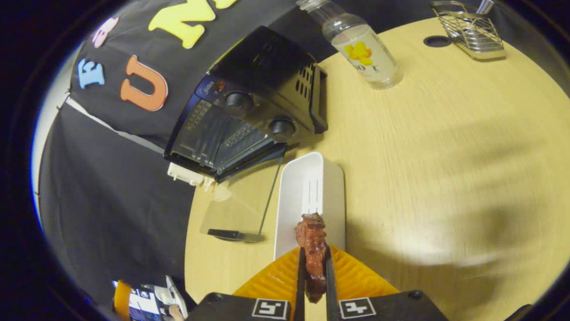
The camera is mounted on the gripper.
camera range to the white tray seen at (310,188) (cm): 23.4
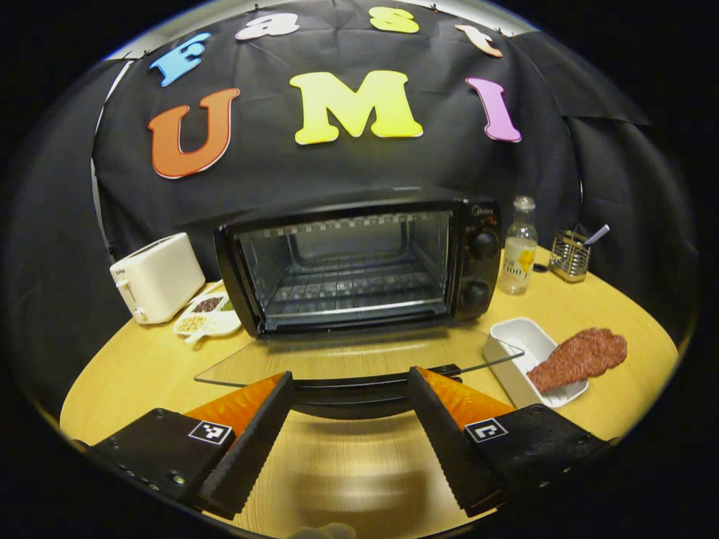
camera range to the black electric oven seen at (355,261) (cm): 45.2
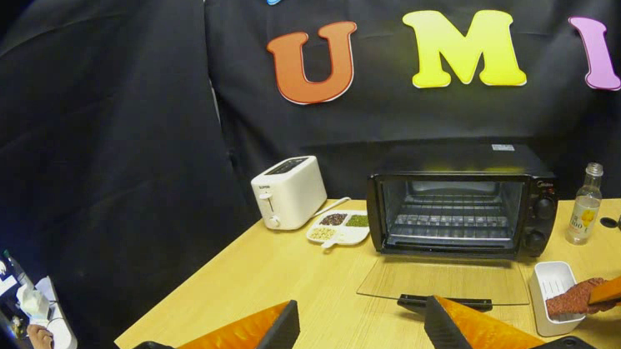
camera range to the tray seen at (550,278) (cm): 26.2
